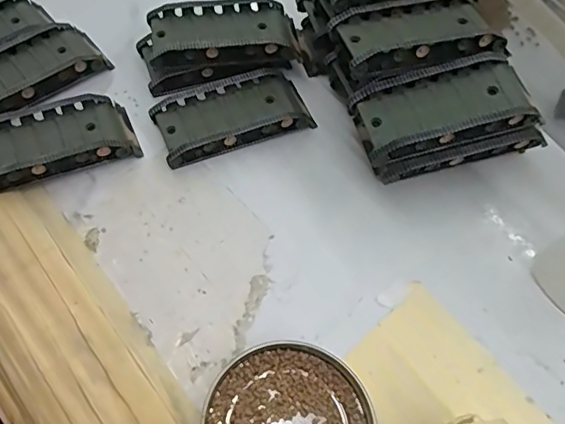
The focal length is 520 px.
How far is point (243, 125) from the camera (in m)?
0.323
